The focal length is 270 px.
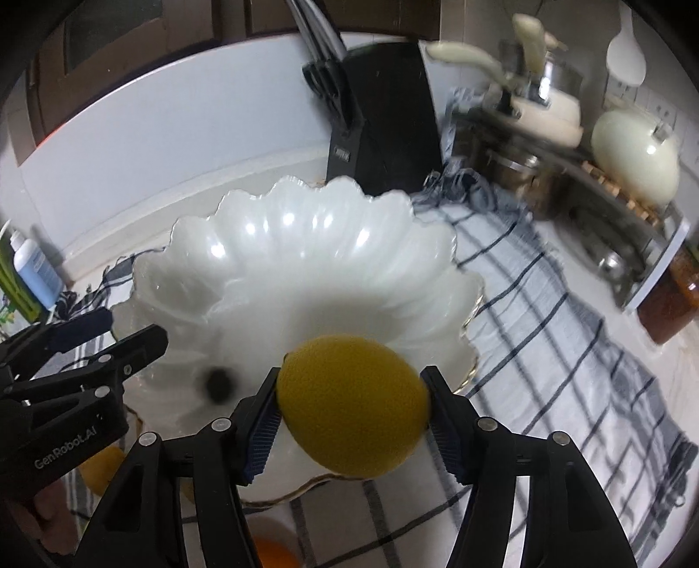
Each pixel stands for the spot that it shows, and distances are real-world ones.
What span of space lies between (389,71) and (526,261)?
0.900 feet

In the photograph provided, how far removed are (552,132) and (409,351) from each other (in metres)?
0.36

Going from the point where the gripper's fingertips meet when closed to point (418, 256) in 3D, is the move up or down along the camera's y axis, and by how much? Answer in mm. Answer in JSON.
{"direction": "up", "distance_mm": 75}

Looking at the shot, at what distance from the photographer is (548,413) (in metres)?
0.17

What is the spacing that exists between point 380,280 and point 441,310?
2.96 inches

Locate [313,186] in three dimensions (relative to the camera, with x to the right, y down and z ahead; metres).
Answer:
(-0.064, -0.179, 0.397)

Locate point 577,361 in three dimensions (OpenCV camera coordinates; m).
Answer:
(0.222, 0.060, 0.194)

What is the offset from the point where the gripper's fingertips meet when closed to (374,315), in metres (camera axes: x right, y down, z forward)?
(0.017, -0.024, 0.102)

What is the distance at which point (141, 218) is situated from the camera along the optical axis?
0.986 feet

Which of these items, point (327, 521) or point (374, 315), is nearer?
point (327, 521)

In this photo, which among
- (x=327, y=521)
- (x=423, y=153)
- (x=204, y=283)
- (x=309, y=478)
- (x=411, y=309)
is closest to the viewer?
(x=309, y=478)

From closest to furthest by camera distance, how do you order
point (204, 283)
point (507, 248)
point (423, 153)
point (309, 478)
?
point (309, 478) < point (204, 283) < point (507, 248) < point (423, 153)

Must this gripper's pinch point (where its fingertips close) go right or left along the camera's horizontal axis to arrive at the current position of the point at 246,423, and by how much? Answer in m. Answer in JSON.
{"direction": "left", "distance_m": 0.034}

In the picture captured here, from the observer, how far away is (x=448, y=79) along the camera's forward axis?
0.30 m

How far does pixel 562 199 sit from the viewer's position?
12.74 inches

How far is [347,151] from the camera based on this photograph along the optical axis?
12.08 inches

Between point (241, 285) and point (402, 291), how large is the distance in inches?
6.09

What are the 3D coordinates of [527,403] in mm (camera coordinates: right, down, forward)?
(145, 86, 179)

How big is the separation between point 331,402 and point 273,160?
0.39 m

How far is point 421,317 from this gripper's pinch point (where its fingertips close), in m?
0.10

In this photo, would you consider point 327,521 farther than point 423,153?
No

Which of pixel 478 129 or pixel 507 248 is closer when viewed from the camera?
pixel 507 248

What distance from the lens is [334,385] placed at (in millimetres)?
79

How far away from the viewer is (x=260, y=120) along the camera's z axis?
0.30m

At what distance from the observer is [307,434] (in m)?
0.08

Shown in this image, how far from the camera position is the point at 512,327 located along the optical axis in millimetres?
226

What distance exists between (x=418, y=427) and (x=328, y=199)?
0.787 ft
